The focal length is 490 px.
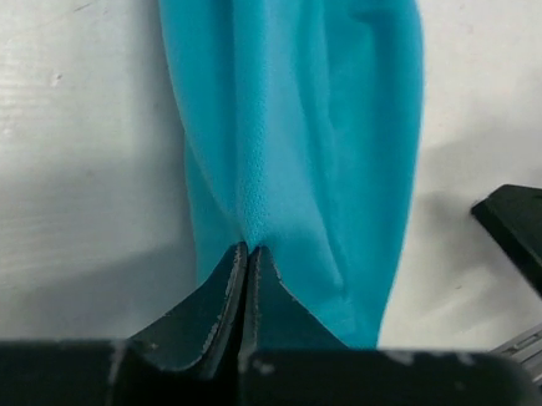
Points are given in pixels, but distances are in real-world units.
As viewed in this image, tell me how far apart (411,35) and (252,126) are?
4.51 inches

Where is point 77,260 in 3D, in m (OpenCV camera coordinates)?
(-0.069, 0.021, 0.175)

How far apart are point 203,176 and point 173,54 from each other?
4.5cm

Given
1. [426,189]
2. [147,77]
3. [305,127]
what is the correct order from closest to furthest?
[147,77], [305,127], [426,189]

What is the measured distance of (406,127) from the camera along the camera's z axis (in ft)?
0.792

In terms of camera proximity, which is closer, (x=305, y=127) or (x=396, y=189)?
(x=305, y=127)

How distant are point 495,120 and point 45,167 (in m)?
0.286

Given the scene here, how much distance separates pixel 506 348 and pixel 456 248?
4.13 inches

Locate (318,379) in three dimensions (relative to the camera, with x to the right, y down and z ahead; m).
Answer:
(0.003, 0.011, 0.032)

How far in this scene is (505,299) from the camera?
35.6 centimetres

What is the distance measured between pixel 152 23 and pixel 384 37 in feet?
0.370

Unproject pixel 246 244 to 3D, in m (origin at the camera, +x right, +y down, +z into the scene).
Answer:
(-0.007, 0.012, 0.146)

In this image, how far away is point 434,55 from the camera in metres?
0.287

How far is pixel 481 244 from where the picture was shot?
33.2 centimetres

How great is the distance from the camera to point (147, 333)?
8.3 centimetres

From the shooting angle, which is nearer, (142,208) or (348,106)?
(142,208)

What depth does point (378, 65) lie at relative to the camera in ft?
0.782

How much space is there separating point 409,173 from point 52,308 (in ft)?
0.564

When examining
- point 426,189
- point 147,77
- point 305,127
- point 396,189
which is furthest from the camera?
point 426,189

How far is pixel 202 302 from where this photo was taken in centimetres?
9.7

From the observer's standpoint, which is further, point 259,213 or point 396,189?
point 396,189

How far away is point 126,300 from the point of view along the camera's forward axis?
18.7 cm

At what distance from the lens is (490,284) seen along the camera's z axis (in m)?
0.342
